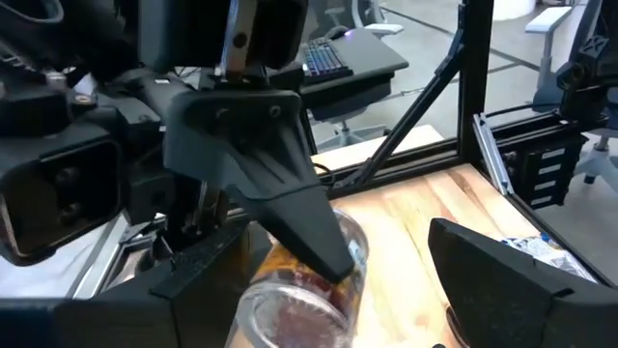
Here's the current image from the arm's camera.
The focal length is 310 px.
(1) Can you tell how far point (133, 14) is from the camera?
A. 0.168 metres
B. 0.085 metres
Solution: A
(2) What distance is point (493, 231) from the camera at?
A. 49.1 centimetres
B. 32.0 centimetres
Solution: A
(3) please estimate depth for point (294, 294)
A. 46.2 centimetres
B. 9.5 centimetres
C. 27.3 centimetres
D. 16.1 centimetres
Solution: B
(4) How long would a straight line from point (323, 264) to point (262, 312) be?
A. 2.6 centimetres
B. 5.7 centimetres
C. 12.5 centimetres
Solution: A
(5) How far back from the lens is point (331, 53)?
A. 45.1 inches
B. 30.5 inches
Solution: A
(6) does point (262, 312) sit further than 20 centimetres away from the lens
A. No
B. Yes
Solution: A
